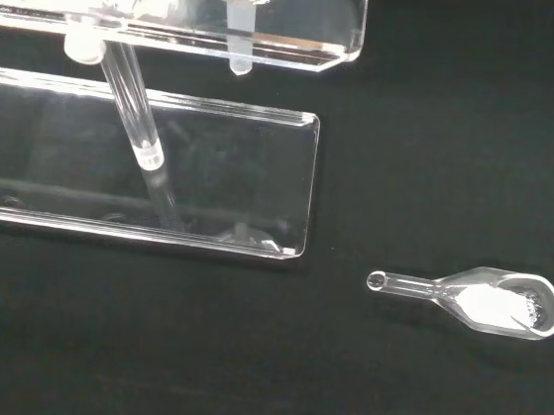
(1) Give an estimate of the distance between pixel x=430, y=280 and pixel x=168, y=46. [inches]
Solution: 8.6 in
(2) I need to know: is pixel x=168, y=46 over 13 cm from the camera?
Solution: yes
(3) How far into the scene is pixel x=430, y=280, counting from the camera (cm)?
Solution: 34.9 cm
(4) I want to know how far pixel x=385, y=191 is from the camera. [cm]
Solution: 37.7 cm
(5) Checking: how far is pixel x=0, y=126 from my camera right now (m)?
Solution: 0.378 m
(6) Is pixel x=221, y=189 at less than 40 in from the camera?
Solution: yes
